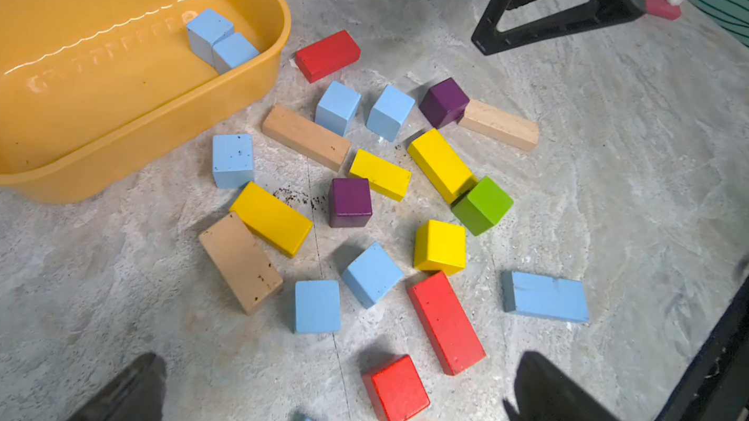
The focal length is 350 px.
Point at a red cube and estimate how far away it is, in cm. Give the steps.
Pixel: (396, 390)
Edge pixels: (372, 403), (421, 381)
Span in pixels = sqrt((421 - 372)**2 + (403 - 381)**2) = 54 px
Actual span ~ 3.3 cm
Depth = focal length * actual span / span in pixels = 350 * 3.3 / 54 = 21.4 cm
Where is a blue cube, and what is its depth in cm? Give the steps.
Pixel: (340, 101)
Edge pixels: (326, 128), (347, 87)
Span in pixels = sqrt((347 - 326)**2 + (128 - 87)**2) = 46 px
Actual span ~ 3.8 cm
Depth = focal length * actual span / span in pixels = 350 * 3.8 / 46 = 28.9 cm
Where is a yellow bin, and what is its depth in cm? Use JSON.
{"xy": [56, 82], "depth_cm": 30.2}
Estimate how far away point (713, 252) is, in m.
0.333
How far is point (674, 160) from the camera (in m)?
0.375
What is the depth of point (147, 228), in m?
0.267
